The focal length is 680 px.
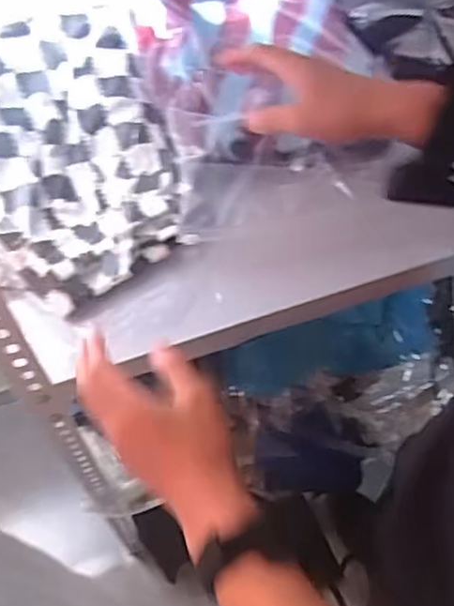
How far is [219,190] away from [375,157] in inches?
5.87

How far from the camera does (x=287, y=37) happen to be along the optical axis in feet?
2.400

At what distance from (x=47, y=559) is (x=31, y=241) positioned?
5.531 feet

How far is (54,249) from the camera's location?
601mm

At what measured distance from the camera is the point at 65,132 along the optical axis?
2.270ft

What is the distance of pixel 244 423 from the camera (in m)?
0.814

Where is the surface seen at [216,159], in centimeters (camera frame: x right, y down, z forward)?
(-1.0, -13.4, 63.6)

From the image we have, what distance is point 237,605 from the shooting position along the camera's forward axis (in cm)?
39.6

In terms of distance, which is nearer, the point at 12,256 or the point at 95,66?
the point at 12,256

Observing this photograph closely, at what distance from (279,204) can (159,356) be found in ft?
0.663

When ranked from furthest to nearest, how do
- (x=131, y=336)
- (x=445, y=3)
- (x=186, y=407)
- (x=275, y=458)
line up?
(x=275, y=458) → (x=445, y=3) → (x=131, y=336) → (x=186, y=407)

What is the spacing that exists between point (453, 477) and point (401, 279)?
0.239m

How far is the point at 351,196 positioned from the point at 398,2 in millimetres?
207

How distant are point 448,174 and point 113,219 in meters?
0.293

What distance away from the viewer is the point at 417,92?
20.96 inches

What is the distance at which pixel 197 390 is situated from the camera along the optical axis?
0.476 metres

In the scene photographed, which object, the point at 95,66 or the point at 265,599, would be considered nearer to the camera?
the point at 265,599

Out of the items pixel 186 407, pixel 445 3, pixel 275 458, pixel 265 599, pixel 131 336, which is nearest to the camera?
pixel 265 599

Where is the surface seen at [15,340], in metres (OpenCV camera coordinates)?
(-0.150, 0.027, 0.483)

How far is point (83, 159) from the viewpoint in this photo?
0.671 meters

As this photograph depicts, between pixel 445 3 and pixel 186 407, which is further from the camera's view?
pixel 445 3

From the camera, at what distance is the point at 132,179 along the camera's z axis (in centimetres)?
65.1

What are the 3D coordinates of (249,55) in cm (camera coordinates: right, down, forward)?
(2.0, -21.3, 59.2)
